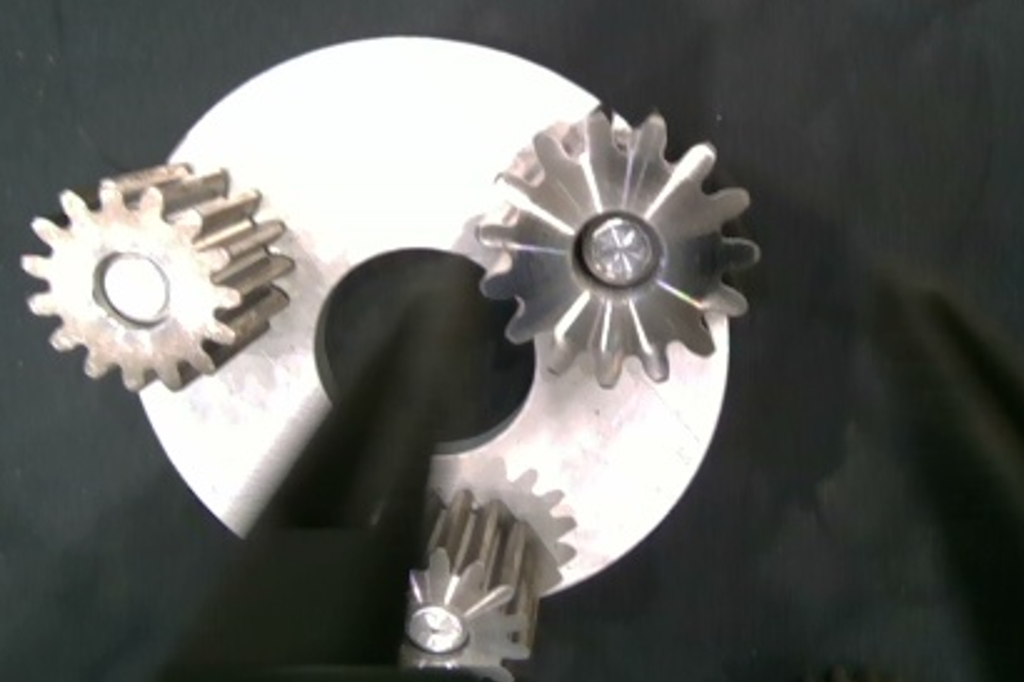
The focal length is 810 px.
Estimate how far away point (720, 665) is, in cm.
21.6
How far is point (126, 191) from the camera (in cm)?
15.6
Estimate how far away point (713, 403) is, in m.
0.19
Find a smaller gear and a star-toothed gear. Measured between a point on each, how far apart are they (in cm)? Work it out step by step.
Smaller gear: at (473, 588), depth ≈ 17.7 cm
Star-toothed gear: at (158, 268), depth ≈ 15.9 cm
Offset across the image ≈ 9.1 cm
Depth offset = 17.7 - 15.9 = 1.8 cm
Distance = √(offset across the image² + depth offset²) = √(9.1² + 1.8²) = 9.3 cm
